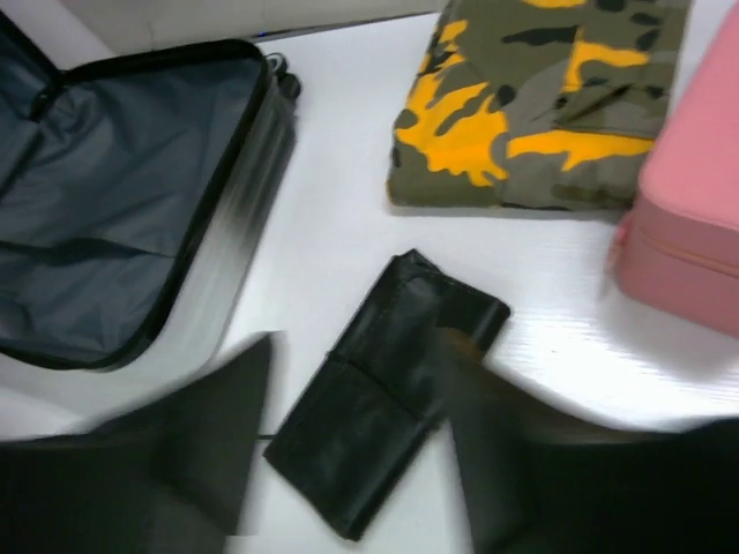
[request] right shift needed to reach the pouch at 387,398? Return a boolean.
[reply] true
[request] At what distance from the camera does the pouch at 387,398 appear? No need to be exact. Write numbers in words.
[reply] thirty-nine centimetres
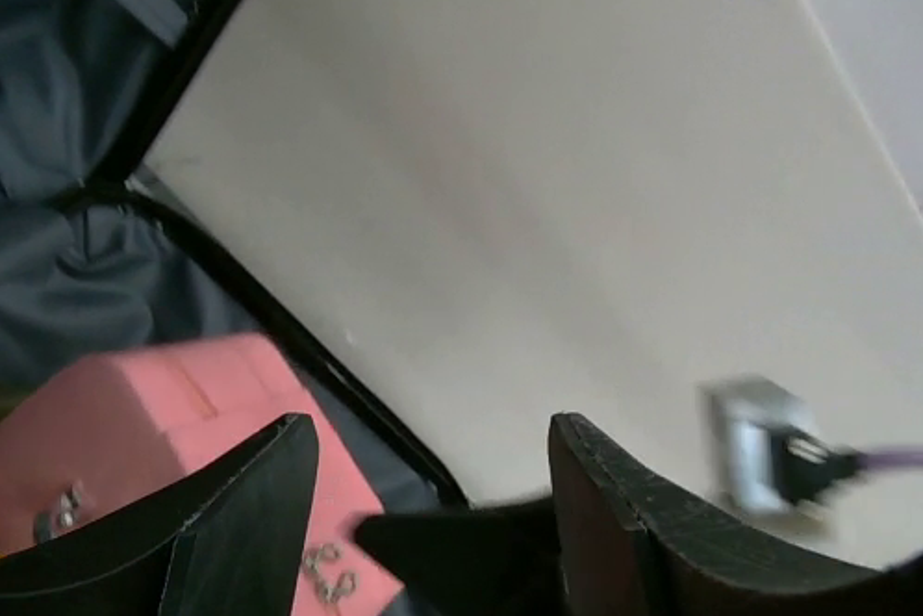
[request] right shift needed to reach the pink case at 136,427? Return a boolean.
[reply] false
[request] At what distance from the camera does the pink case at 136,427 appear? No need to be exact. Write numbers in words.
[reply] thirty-one centimetres
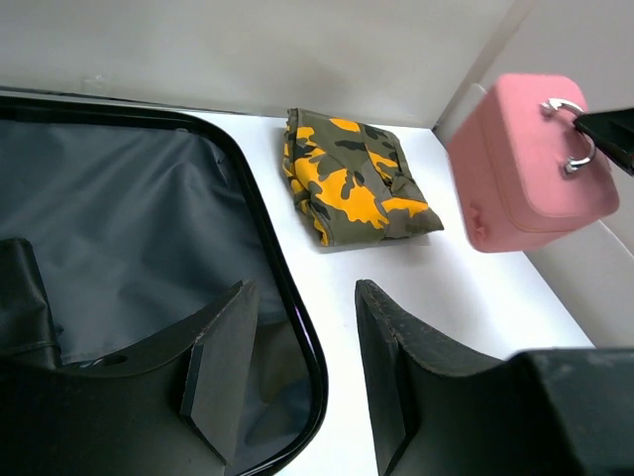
[request] right shift needed to reach the pink case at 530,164? Return a boolean.
[reply] true
[request] At what distance from the camera does the pink case appear? No need to be exact. Write numbers in words.
[reply] forty-two centimetres
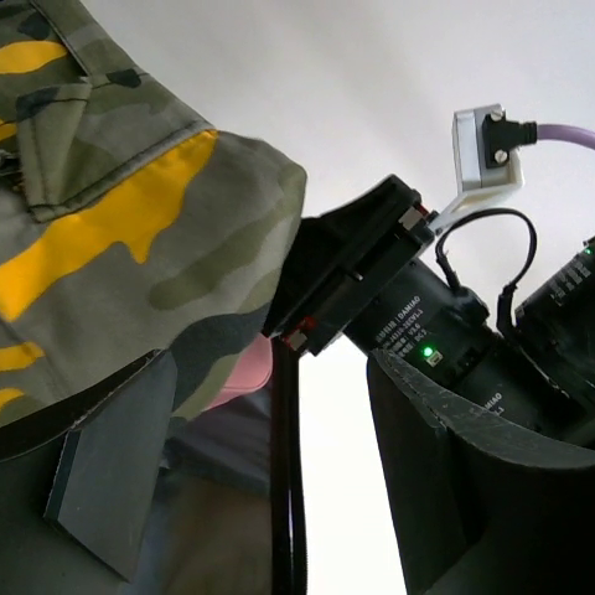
[request] right shift needed to reach the camouflage garment at 48,212? Return a boolean.
[reply] false
[request] At what distance from the camera does the camouflage garment at 48,212 appear? No need to be exact. Write numbers in words.
[reply] twenty centimetres
